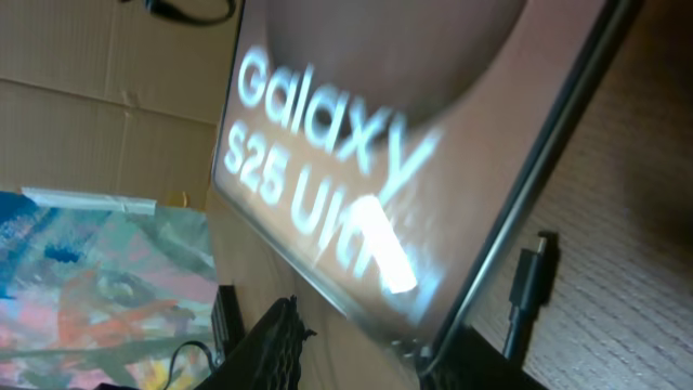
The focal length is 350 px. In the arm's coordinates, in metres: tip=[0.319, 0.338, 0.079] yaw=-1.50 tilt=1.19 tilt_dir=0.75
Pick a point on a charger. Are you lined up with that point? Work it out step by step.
Charger: pixel (530, 283)
Where the gripper would land if lowered vertically: (531, 325)
Offset right in the picture ≈ 0.004 m
Offset up in the picture ≈ 0.016 m
Picture right, in the arm's axes = (cos(yaw), sin(yaw)) = (cos(-1.50), sin(-1.50)) = (0.071, -0.997)
Picture up, in the arm's axes = (-sin(yaw), cos(yaw)) = (0.997, 0.071)
Move = offset right × picture right + offset up × picture up = 0.004 × (0.071, -0.997) + 0.016 × (0.997, 0.071) = (0.016, -0.003) m
Target = tip + move = (0.319, 0.338) + (0.016, -0.003) = (0.335, 0.335) m
Length of the move = √(0.016² + (-0.003)²) = 0.016 m
Lined up (within 0.02 m)? 0.016 < 0.02, so yes
